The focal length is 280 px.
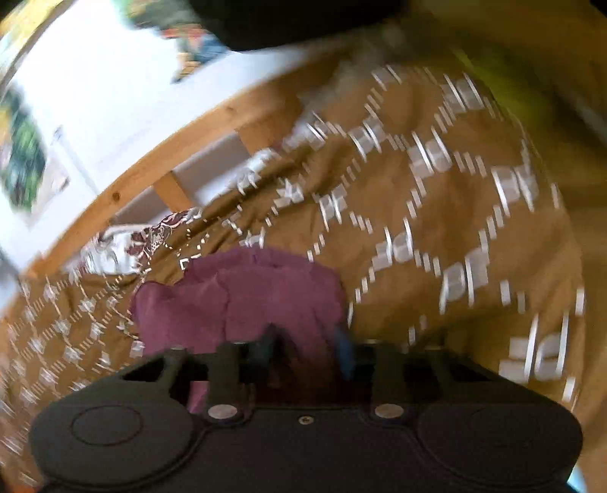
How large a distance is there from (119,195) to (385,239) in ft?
1.692

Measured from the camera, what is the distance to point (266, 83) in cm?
40.1

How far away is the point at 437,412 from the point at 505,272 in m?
0.097

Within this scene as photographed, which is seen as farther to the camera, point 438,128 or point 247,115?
point 247,115

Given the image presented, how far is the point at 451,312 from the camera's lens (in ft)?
0.445

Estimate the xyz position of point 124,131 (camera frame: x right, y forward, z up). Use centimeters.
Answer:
(-38.0, 45.5, 27.1)

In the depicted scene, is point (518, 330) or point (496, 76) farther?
point (496, 76)

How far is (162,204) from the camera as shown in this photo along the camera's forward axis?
515 millimetres

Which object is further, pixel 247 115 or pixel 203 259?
pixel 247 115

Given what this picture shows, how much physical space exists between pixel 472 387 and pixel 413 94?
23.9 cm

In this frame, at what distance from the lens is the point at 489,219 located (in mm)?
144

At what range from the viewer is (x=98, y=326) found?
1.252 ft

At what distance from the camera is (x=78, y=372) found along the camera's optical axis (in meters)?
0.327

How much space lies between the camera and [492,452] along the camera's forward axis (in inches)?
1.48

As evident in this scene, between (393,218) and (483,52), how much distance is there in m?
0.258

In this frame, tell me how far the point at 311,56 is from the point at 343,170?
0.343m

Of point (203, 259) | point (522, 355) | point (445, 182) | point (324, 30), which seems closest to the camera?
point (522, 355)

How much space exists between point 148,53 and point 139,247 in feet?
1.285

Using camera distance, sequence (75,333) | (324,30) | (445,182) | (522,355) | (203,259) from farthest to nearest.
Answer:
(75,333) → (203,259) → (324,30) → (445,182) → (522,355)

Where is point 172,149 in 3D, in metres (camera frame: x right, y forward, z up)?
(-0.242, 0.439, 0.201)

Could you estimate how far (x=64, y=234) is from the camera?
1.592ft

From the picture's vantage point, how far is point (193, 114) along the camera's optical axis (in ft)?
1.529

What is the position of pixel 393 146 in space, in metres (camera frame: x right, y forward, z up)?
(0.073, 0.219, 0.098)
